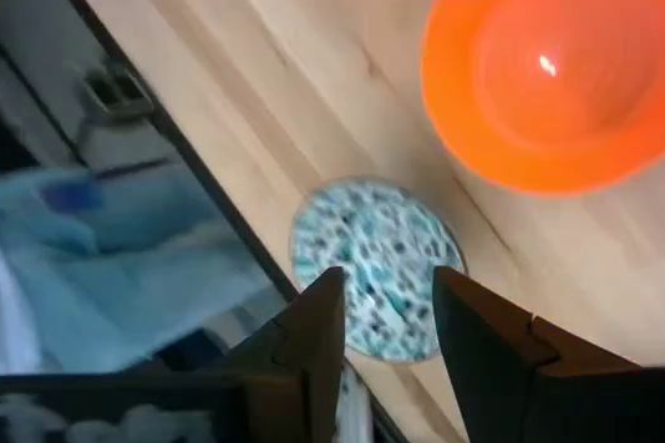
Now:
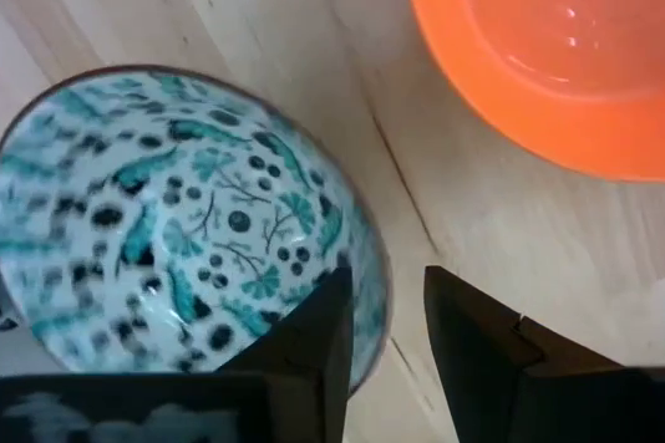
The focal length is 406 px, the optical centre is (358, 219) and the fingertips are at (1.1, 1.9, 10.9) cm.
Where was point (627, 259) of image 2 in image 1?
[643, 241]
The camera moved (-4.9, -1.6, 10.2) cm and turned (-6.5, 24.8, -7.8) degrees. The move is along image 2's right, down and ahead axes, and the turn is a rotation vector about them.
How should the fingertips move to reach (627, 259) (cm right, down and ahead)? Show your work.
In image 1: (643, 241)
Lens distortion: small
Without the rotation = (643, 241) rotated by (6.5, -24.8, 7.8) degrees = (430, 216)
Disparity in x = 430 - 627 = -197 px
Pixels from centre = 430 - 358 = 72 px
Depth = (focal length * move right - pixels from centre * move ahead) / disparity = (406 * (-4.9) - 72 * 10.2) / (-197) = (-1989.4 - 734.4) / (-197) = -2723.8 / (-197) = 13.8 cm
Right of the camera = (x - centre x) * depth / focal length = (627 - 358) * 13.8 / 406 = 9.1 cm
Down from the camera = (y - centre y) * depth / focal length = (259 - 219) * 13.8 / 406 = 1.4 cm
Offset = (right, down, depth) - fingertips = (9.1, 1.4, 13.8) - (1.1, 1.9, 10.9) = (8.0, -0.5, 2.9) cm
Would closing now pinch that exact spot? no
